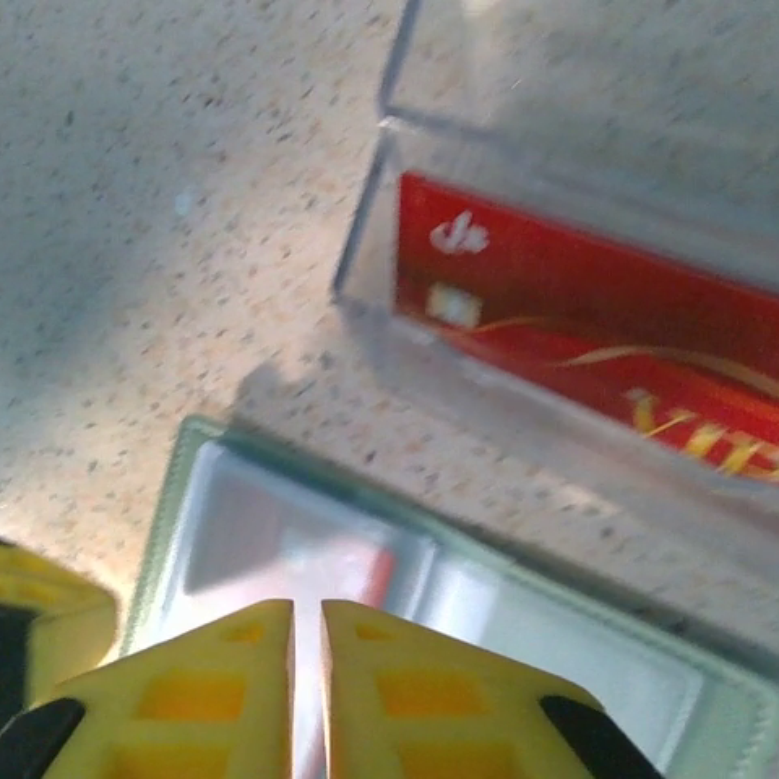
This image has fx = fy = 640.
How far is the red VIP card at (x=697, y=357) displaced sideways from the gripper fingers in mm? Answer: 65 mm right.
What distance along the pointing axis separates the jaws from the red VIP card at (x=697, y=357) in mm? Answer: 29 mm in the pointing direction.
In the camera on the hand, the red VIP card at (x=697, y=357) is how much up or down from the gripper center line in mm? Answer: You need 32 mm up.
